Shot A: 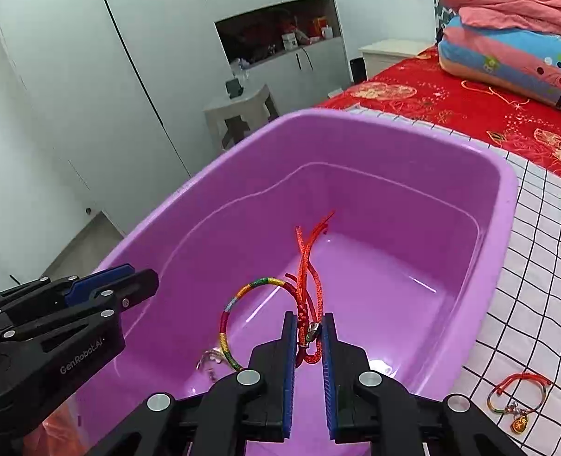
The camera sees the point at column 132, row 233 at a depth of 23.2 cm.
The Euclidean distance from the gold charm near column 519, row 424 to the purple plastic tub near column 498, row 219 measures 23.3 cm.
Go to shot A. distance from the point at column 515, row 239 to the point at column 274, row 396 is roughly 42.0 cm
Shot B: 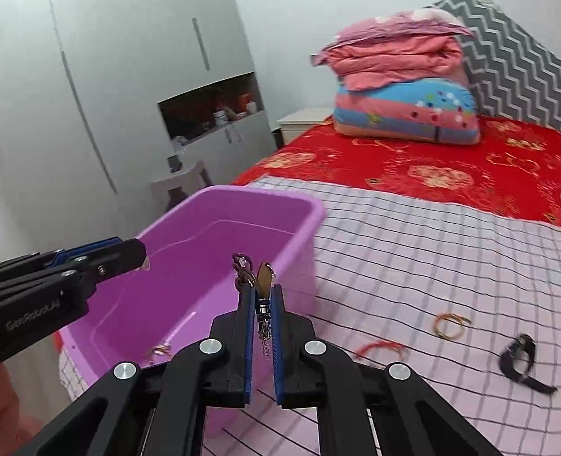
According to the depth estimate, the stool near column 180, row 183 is 140.3 cm from the camera.
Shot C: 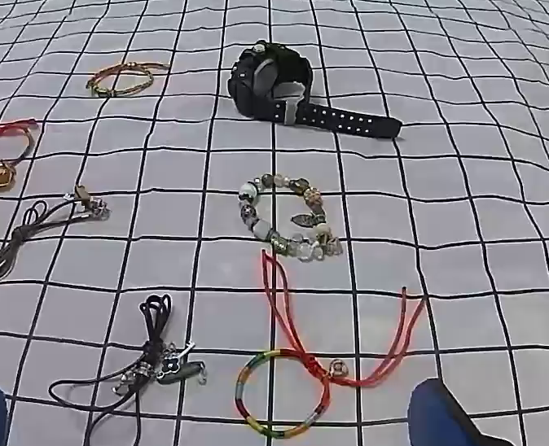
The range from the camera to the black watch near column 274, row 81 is 40.4 cm.
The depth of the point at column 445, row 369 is 26.0 cm.
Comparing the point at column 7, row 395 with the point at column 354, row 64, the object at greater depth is the point at column 354, row 64.
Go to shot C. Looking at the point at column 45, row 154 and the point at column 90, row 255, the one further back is the point at column 45, row 154.
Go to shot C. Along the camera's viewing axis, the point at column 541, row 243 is 31.2 cm out.
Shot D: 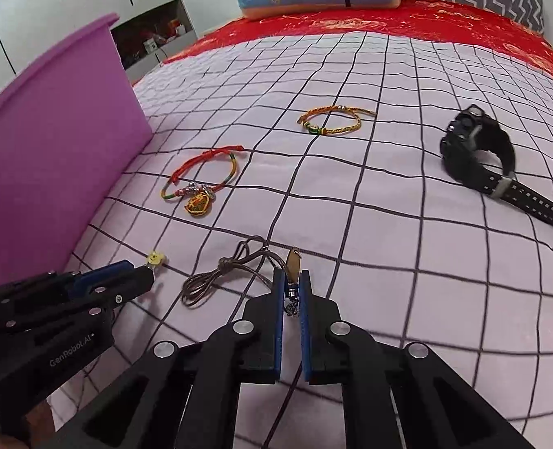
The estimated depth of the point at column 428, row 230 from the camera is 13.3 cm.
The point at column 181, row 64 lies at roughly 56.1 cm from the camera.
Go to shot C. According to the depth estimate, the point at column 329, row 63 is 44.0 cm from the camera.
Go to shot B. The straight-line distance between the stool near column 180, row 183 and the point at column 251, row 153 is 105.2 cm.
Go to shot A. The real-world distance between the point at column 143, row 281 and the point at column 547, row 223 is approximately 53.5 cm.
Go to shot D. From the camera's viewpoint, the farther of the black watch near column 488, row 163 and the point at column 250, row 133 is the point at column 250, row 133.
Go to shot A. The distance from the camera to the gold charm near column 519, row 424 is 15.8 cm.
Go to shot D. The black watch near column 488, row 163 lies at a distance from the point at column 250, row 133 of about 22.2 cm.
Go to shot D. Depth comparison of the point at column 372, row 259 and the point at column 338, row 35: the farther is the point at column 338, row 35.
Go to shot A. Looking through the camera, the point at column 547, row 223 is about 30.8 cm away.
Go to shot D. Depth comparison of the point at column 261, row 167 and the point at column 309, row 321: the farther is the point at column 261, row 167.
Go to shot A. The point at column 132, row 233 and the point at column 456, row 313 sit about 25.1 cm from each other.
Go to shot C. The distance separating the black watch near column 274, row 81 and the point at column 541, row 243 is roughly 24.2 cm.
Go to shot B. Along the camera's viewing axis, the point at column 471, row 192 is 63.0 cm out.
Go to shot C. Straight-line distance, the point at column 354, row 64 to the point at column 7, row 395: 38.4 cm.
